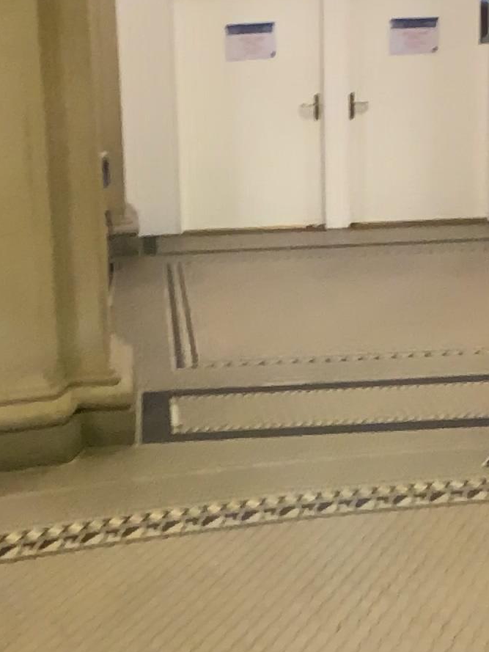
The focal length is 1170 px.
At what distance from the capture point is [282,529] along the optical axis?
3539 mm

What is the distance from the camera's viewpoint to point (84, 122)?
4195mm

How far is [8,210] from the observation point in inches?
159

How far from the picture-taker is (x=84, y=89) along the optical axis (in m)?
4.19

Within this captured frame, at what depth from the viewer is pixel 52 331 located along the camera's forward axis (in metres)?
4.21

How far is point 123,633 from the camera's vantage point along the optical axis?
2.91 meters

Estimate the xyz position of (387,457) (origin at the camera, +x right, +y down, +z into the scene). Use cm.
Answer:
(51, 47, 416)

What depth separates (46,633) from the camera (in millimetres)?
2917

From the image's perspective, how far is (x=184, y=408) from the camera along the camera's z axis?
4643 millimetres

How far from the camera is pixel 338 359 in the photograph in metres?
4.98
